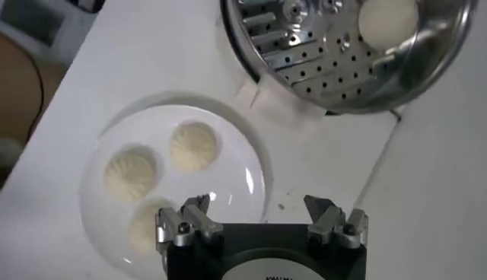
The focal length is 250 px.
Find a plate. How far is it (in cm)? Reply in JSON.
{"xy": [230, 180], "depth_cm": 46.0}
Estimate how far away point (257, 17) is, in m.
0.311
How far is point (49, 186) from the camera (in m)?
0.411
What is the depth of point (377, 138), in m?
0.527
